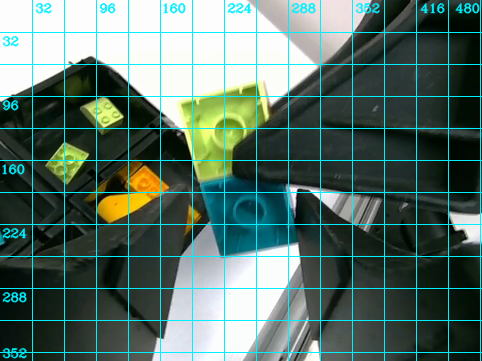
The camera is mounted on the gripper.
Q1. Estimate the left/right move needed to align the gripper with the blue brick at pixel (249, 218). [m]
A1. right 0.005 m

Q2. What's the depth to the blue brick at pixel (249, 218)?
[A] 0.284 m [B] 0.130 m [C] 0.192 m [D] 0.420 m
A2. [B]

